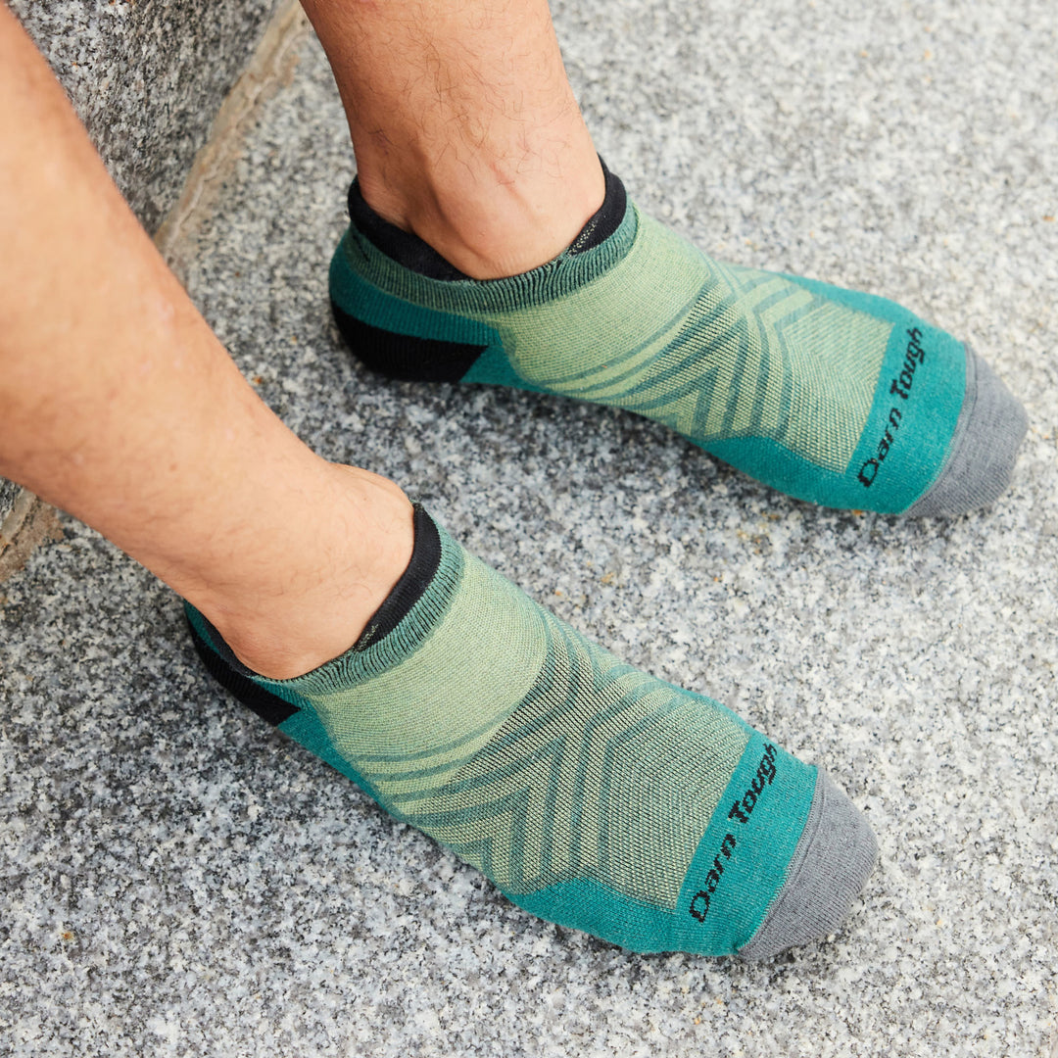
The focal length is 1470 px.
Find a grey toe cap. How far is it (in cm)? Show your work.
Position in the image: (819, 874)
Endpoints: (770, 956), (853, 804)
Size in pixels = √((853 - 770)² + (956 - 804)²) = 173 px
True size ≈ 5.8 cm
Depth = focal length × true size / size in pixels = 1470 × 5.8 / 173 = 49.3 cm
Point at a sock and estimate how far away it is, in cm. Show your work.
Position in the image: (700, 357)
Endpoints: (335, 262), (1018, 441)
Size in pixels = √((1018 - 335)² + (441 - 262)²) = 706 px
True size ≈ 26.0 cm
Depth = focal length × true size / size in pixels = 1470 × 26.0 / 706 = 54.1 cm
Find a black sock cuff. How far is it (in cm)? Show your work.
Position in the image: (440, 265)
Endpoints: (361, 234), (622, 219)
Size in pixels = √((622 - 361)² + (234 - 219)²) = 261 px
True size ≈ 9.3 cm
Depth = focal length × true size / size in pixels = 1470 × 9.3 / 261 = 52.4 cm
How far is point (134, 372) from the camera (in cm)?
37.7
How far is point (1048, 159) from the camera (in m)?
0.655
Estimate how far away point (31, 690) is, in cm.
53.7
